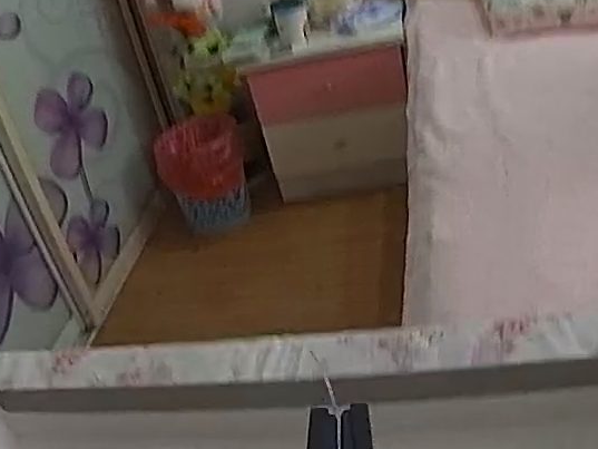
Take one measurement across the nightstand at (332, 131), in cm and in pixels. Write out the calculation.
Actual span ≈ 46.8 cm
Opposite edges: (316, 32), (343, 192)
Apparent span = √((343 − 316)² + (192 − 32)²) = 162 px
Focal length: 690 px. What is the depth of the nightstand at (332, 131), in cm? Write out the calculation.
Depth = focal length × actual span ÷ apparent span = 690 × 46.8 ÷ 162 = 199.3 cm
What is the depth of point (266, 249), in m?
1.882
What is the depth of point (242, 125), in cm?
207.5
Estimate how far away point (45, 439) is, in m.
0.315
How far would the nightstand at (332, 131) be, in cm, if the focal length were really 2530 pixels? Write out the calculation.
Depth = focal length × actual span ÷ apparent span = 2530 × 46.8 ÷ 162 = 730.9 cm
